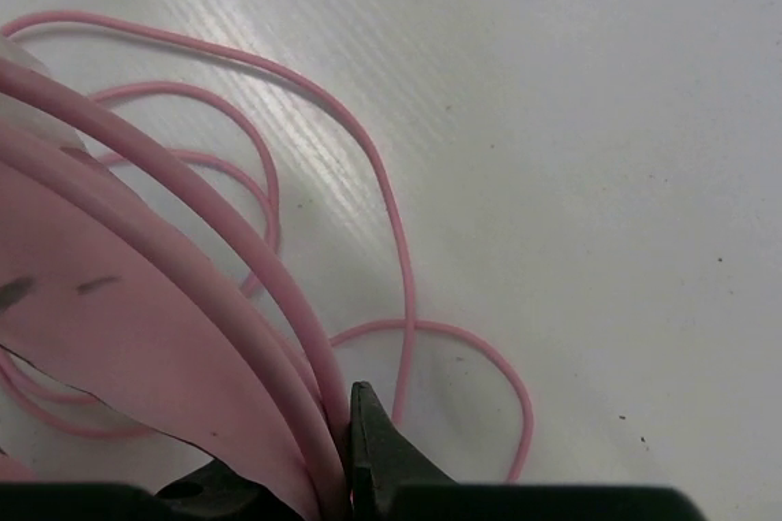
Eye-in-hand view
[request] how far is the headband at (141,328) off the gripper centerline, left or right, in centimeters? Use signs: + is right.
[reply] -2.5
